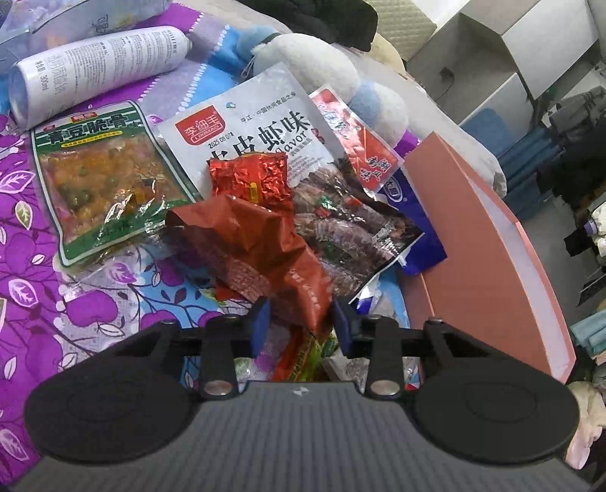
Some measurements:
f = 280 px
Q1. How much larger is the depth of the spot at (416, 65) than that of the spot at (536, 296)?
A1. 132.5cm.

Q2. How much larger is the depth of the spot at (387, 140) than that of the spot at (132, 273)?
A2. 21.5cm.

Q3. How much larger is the depth of the spot at (490, 146) than that of the spot at (289, 30)?
A3. 102.7cm.

Q4. Give me the depth of the spot at (249, 43).
A4. 30.2cm.

Q5. Can you estimate how far the spot at (416, 65) is from the spot at (490, 146)?
A5. 80.9cm.

Q6. how far between the spot at (132, 273) and the spot at (536, 296)
A6. 58.3cm.

